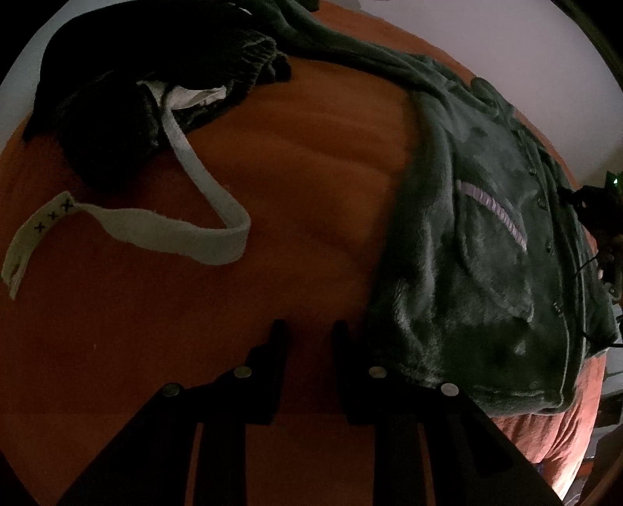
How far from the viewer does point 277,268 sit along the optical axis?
134 millimetres

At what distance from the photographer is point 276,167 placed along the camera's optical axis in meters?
0.16

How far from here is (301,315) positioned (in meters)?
0.13

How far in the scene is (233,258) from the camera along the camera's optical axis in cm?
13.1

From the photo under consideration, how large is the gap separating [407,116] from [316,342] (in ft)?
0.79

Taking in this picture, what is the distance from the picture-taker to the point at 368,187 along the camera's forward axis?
6.41 inches

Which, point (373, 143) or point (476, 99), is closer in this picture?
point (373, 143)

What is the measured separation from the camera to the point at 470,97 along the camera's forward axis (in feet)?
0.89

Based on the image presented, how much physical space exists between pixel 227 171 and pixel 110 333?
0.13 m

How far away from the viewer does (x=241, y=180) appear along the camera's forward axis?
15.0cm

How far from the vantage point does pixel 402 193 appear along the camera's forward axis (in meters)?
0.16

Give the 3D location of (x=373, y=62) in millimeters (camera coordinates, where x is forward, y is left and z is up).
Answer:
(228, -84, 264)

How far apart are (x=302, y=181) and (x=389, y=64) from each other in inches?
9.75

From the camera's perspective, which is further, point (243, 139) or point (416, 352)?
point (243, 139)

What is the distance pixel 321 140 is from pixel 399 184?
0.07m

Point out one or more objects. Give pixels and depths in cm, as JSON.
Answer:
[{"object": "green fleece jacket", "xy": [487, 249], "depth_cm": 13.8}, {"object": "pale strap", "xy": [203, 234], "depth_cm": 11.9}, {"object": "orange bed cover", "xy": [312, 164], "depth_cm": 16.2}]

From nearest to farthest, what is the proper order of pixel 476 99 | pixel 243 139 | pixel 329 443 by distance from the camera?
pixel 329 443
pixel 243 139
pixel 476 99

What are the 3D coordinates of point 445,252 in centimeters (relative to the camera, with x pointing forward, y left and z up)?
(14.2, -9.0, 0.6)
